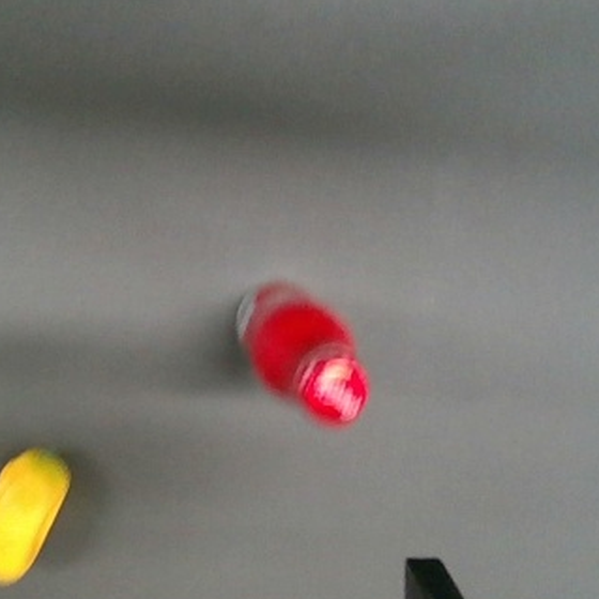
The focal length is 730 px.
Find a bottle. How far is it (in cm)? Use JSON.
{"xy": [303, 353], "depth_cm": 31.7}
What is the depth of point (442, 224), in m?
0.470
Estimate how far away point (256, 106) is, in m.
0.449
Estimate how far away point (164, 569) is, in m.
0.490
